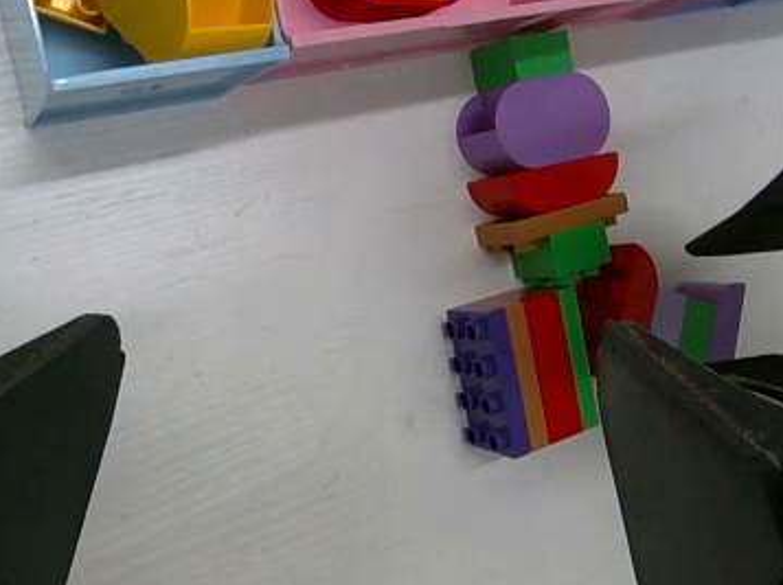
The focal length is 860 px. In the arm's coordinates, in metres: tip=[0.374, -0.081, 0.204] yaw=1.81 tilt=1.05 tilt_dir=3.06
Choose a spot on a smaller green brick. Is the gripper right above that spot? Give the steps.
Smaller green brick: pixel (525, 58)
Going straight down, the gripper lands at: (125, 326)
Offset right in the image ≈ 0.158 m
Offset up in the image ≈ 0.115 m
Image right, in the arm's axes = (cos(yaw), sin(yaw)) = (cos(1.81), sin(1.81)) = (-0.237, 0.972)
Image up, in the arm's axes = (-sin(yaw), cos(yaw)) = (-0.972, -0.237)
Move = offset right × image right + offset up × image up = 0.158 × (-0.237, 0.972) + 0.115 × (-0.972, -0.237) = (-0.149, 0.126) m
Target = tip + move = (0.374, -0.081) + (-0.149, 0.126) = (0.225, 0.045) m
Distance to move = √((-0.149)² + 0.126²) = 0.195 m
Lined up (within 0.02 m)? 0.195 ≥ 0.02, so no
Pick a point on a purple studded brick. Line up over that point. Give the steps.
Purple studded brick: pixel (540, 123)
Going straight down, the gripper lands at: (125, 326)
Offset right in the image ≈ 0.166 m
Offset up in the image ≈ 0.087 m
Image right, in the arm's axes = (cos(yaw), sin(yaw)) = (cos(1.81), sin(1.81)) = (-0.237, 0.972)
Image up, in the arm's axes = (-sin(yaw), cos(yaw)) = (-0.972, -0.237)
Move = offset right × image right + offset up × image up = 0.166 × (-0.237, 0.972) + 0.087 × (-0.972, -0.237) = (-0.124, 0.141) m
Target = tip + move = (0.374, -0.081) + (-0.124, 0.141) = (0.250, 0.060) m
Distance to move = √((-0.124)² + 0.141²) = 0.188 m
Lined up before the move (within 0.02 m)? 0.188 ≥ 0.02, so no
